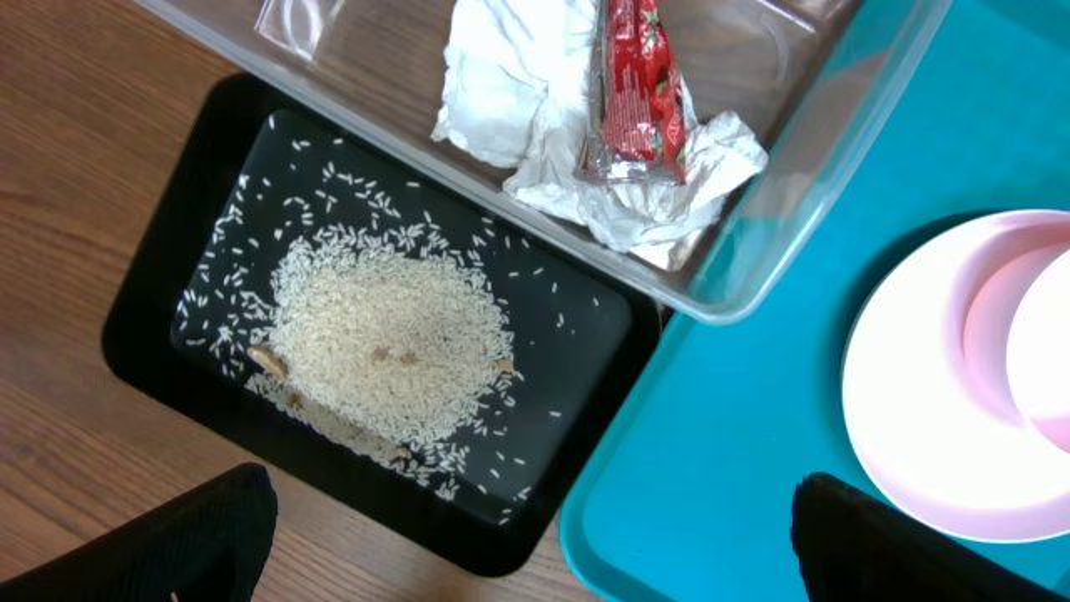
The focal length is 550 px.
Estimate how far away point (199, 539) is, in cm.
7.5
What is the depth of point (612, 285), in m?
0.318
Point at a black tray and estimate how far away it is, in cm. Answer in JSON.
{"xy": [489, 545], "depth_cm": 32.7}
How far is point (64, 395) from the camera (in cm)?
34.6
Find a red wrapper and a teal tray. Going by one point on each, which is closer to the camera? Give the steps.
Red wrapper: pixel (632, 153), depth: about 26.4 cm
Teal tray: pixel (726, 428), depth: about 32.7 cm
Comparison: 26.4 < 32.7
Closer to the camera: red wrapper
